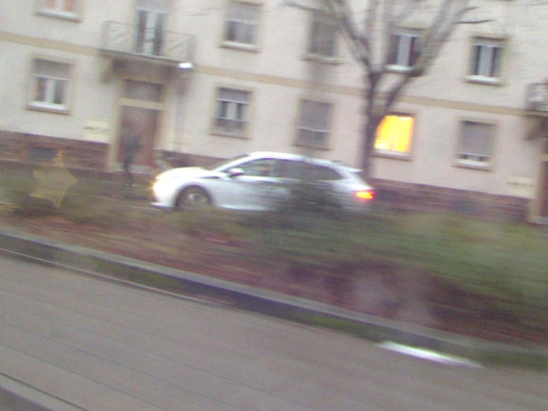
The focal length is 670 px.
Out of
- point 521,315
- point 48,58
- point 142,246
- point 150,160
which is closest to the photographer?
point 521,315

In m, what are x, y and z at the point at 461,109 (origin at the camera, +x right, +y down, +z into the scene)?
(6.88, -3.37, 24.21)

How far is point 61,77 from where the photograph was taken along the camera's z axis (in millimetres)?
22877

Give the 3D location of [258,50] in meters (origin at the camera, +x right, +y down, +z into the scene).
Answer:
(-0.55, -5.35, 23.99)

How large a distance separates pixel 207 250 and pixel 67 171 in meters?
14.8

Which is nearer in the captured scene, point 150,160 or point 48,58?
point 48,58

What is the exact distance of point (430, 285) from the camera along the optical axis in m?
5.75

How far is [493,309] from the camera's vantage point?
5463 millimetres

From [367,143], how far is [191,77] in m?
6.91

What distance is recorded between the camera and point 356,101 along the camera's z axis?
24388 mm

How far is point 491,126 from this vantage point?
2425cm

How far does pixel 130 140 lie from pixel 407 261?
15.1 meters

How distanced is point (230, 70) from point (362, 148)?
592cm

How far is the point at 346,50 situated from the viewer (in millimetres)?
24267

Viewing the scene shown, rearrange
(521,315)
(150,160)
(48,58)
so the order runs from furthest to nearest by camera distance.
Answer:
(150,160)
(48,58)
(521,315)

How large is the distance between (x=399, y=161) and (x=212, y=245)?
53.0ft

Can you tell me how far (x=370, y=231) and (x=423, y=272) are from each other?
1.26 m

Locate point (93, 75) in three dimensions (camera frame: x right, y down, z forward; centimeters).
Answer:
(-612, -427, 2303)

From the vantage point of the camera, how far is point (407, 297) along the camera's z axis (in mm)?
5309

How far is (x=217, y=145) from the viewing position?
24.1 meters

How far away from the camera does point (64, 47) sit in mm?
22642

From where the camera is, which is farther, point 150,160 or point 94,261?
point 150,160

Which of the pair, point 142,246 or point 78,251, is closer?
point 78,251
